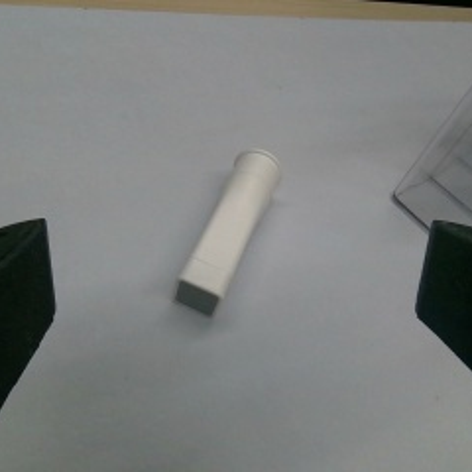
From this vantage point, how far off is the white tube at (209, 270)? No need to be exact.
Looks like 0.18 m.
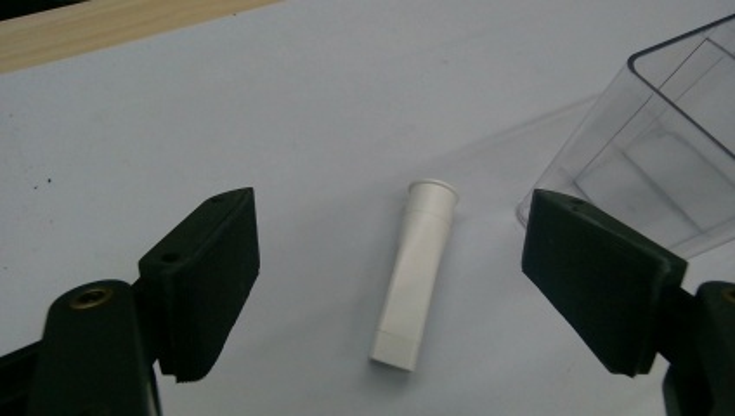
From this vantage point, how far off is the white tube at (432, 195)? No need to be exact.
Looks like 0.18 m.
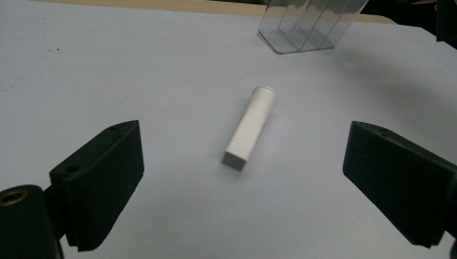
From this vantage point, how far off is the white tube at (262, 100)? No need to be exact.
Looks like 0.22 m.
